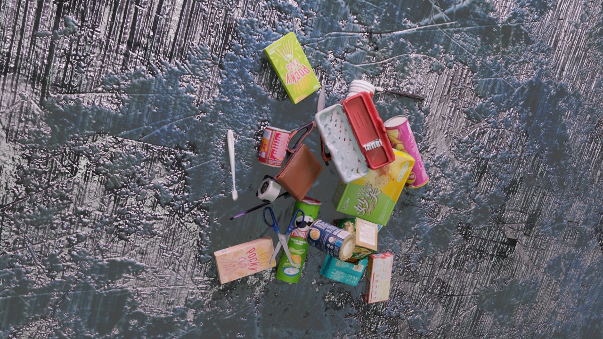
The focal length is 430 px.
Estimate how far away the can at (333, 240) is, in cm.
112.8
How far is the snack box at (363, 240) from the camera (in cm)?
120.3
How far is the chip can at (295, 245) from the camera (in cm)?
117.7
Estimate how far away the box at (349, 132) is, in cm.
109.9
